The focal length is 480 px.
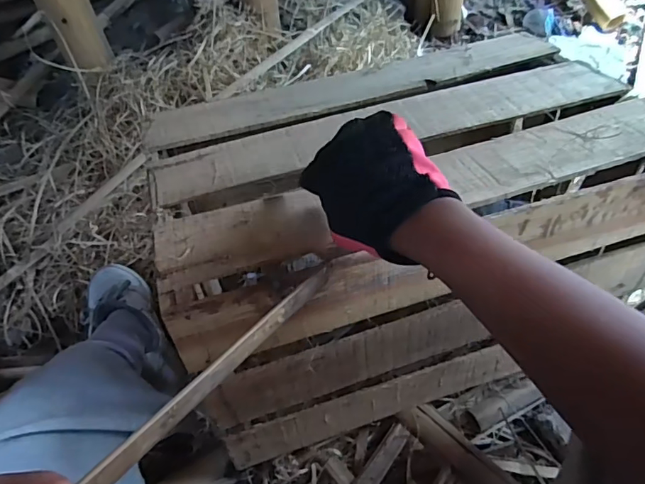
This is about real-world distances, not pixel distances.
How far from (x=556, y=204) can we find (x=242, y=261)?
1.015 ft

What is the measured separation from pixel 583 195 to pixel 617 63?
93.3 centimetres

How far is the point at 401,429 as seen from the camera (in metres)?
0.667

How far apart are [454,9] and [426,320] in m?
1.110

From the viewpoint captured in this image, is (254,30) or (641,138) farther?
(254,30)

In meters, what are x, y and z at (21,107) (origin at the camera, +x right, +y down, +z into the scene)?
(-0.768, -0.343, 1.212)

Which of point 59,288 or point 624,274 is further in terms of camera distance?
point 59,288

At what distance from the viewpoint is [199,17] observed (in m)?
1.101

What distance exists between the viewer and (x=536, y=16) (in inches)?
56.13

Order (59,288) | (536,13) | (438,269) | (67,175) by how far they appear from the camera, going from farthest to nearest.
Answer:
(536,13) > (67,175) > (59,288) > (438,269)

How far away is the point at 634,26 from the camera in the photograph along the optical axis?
1.418 m

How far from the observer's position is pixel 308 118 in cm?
61.0

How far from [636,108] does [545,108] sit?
0.099 metres

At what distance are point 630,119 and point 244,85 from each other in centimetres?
76.4

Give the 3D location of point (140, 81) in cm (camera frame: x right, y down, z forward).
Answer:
(-40.0, -35.2, 104.2)

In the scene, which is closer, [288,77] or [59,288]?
[59,288]

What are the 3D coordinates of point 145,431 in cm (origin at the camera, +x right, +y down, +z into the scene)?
(-8.5, 9.1, 22.9)

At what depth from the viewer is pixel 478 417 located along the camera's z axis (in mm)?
706

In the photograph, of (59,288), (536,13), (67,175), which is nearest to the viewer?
(59,288)

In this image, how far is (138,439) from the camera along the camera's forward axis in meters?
0.224

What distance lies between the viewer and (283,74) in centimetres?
111.8

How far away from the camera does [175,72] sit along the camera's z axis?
1.060 metres

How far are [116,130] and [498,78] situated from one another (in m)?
0.781
